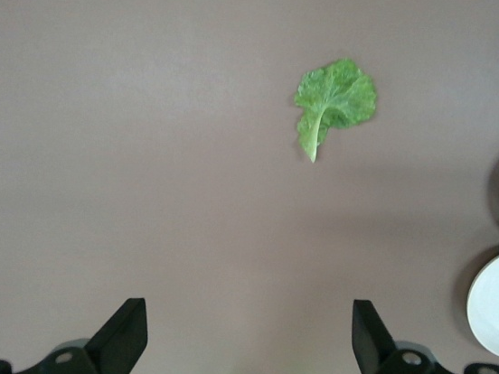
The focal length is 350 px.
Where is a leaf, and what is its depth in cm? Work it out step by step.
Position in the image: (335, 95)
Opposite edges: (298, 126), (365, 74)
Apparent span = √((365 - 298)² + (126 - 74)²) = 85 px
True span ≈ 13.9 cm
Distance = focal length × true span / apparent span = 350 × 13.9 / 85 = 57.2 cm
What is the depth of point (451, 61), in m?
0.570
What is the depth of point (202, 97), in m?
0.599
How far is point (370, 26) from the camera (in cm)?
56.6
